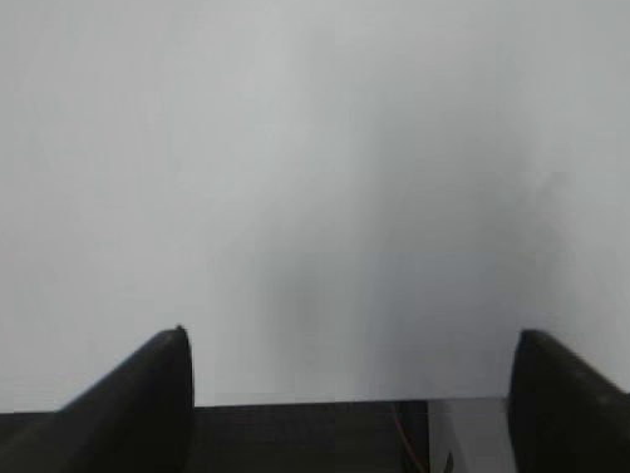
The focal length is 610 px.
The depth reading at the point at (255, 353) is 0.239 metres.
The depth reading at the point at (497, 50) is 0.209 metres.
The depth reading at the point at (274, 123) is 0.221 metres.
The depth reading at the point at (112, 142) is 0.233 metres.
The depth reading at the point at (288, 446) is 0.900 metres.
